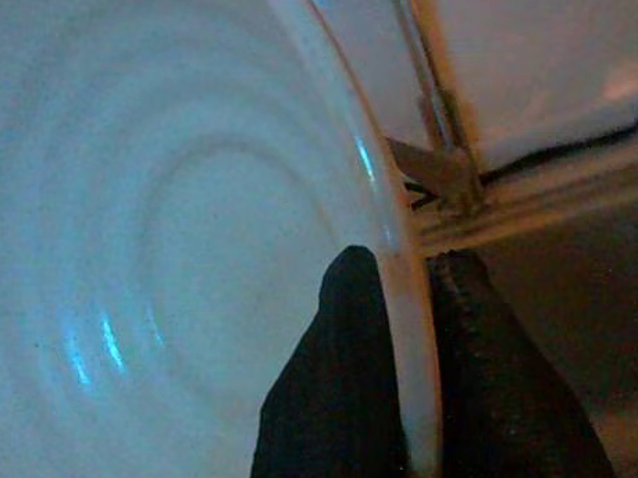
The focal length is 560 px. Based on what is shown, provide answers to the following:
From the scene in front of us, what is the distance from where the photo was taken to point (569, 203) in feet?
1.150

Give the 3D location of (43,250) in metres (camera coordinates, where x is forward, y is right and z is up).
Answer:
(0.157, -0.074, -0.003)

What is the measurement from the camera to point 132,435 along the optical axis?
0.155 m

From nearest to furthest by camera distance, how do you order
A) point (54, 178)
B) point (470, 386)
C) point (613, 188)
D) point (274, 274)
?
1. point (470, 386)
2. point (274, 274)
3. point (54, 178)
4. point (613, 188)

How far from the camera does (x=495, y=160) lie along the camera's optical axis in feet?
1.398

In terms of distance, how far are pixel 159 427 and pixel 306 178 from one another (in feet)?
0.277

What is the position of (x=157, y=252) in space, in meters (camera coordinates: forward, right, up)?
(0.147, -0.041, -0.003)

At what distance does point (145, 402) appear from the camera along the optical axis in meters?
0.154

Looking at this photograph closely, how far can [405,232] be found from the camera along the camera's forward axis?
0.196 ft

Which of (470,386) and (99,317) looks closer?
(470,386)

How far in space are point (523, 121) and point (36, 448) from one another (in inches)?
14.99

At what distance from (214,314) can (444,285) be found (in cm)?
8.1

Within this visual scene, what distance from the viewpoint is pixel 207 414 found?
0.476ft

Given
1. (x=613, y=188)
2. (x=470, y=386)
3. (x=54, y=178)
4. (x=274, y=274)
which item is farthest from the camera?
(x=613, y=188)

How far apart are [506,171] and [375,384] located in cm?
39.2

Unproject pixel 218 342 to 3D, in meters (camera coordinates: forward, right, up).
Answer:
(0.142, -0.025, -0.026)

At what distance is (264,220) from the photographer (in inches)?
4.87

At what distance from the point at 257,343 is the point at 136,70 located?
68mm

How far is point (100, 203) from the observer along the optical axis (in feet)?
0.487

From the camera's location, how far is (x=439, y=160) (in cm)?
35.8

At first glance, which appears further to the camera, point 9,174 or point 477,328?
point 9,174

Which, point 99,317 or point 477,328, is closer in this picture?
point 477,328

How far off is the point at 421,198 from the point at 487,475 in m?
0.385
